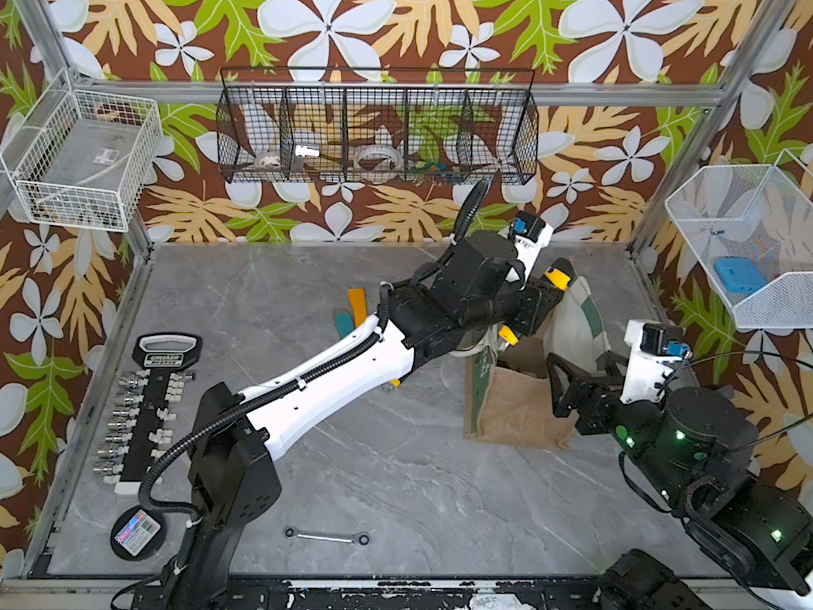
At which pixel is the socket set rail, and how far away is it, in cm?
(158, 358), 101.3 cm
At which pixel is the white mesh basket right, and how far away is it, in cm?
(778, 249), 83.3 cm
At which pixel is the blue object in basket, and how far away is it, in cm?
(739, 275), 81.8 cm
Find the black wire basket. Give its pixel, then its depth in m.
(419, 124), 0.979 m
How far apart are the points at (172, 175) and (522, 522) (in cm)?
95.6
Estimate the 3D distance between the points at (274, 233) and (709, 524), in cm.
101.2
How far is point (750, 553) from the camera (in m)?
0.444
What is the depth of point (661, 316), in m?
1.166
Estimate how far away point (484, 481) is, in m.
0.887
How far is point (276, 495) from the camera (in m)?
0.514
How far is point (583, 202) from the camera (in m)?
1.166
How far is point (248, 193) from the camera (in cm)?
115.4
